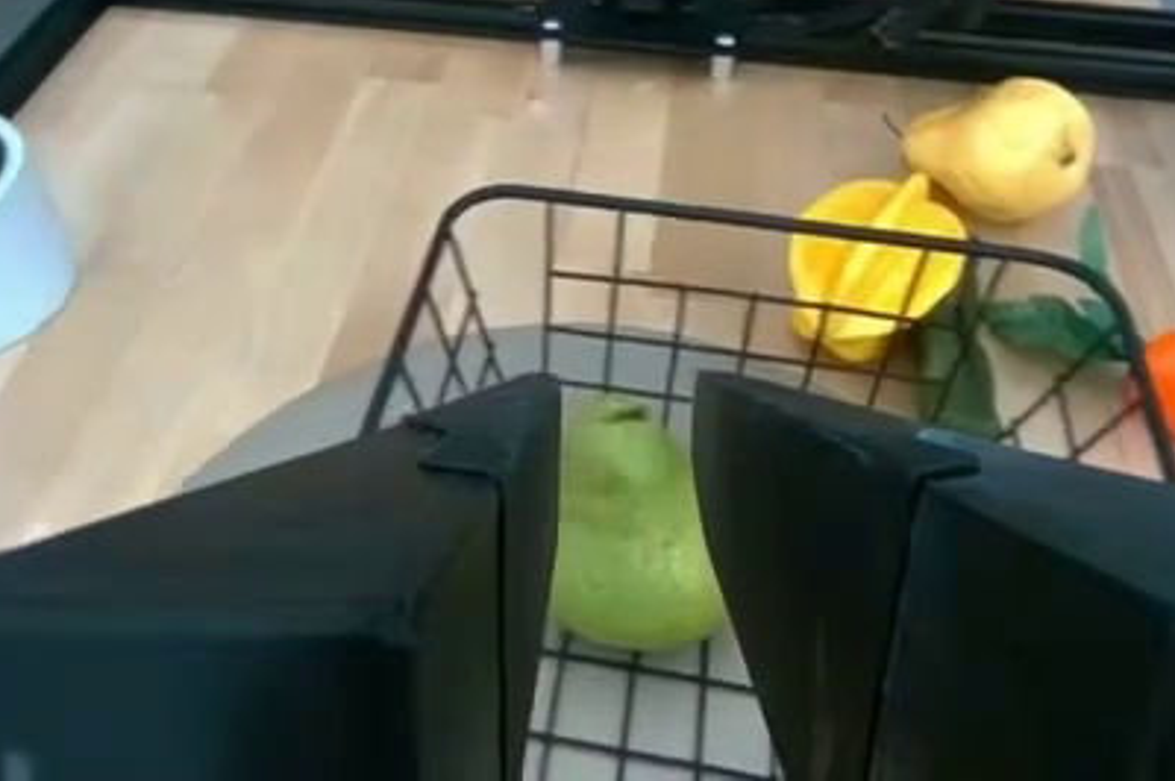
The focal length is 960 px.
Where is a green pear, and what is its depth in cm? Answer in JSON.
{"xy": [635, 579], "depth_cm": 30.7}
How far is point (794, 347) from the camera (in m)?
0.442
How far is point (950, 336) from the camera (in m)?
0.423
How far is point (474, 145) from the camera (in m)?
0.544
